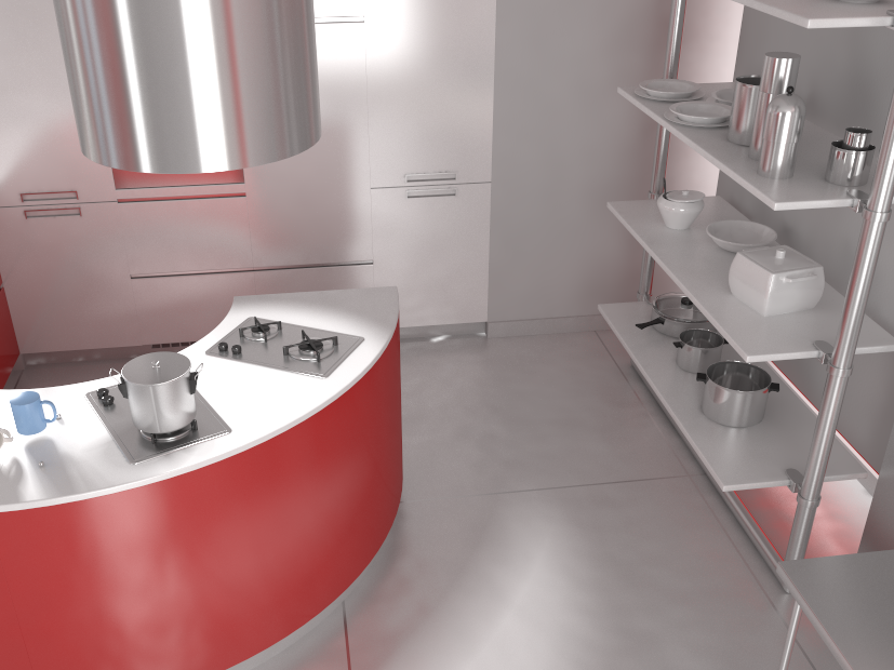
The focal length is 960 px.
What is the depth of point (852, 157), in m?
2.87
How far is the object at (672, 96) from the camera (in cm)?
392.2
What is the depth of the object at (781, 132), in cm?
296.0
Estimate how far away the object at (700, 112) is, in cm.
358.6
